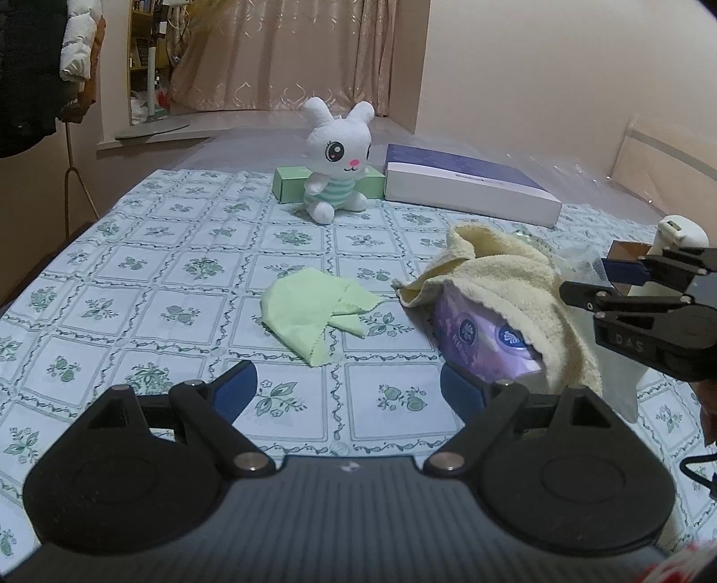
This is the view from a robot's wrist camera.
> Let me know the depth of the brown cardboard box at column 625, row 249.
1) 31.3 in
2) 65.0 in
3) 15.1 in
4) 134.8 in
3
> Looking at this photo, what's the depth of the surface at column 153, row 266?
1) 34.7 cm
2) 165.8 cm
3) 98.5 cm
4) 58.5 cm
1
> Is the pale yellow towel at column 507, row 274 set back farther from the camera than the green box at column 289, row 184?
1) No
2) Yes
1
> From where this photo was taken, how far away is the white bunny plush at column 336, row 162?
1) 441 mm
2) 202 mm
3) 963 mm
1
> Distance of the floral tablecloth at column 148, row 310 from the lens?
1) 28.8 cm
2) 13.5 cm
1
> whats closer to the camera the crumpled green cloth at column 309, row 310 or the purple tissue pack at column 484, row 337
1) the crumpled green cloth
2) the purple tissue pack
2
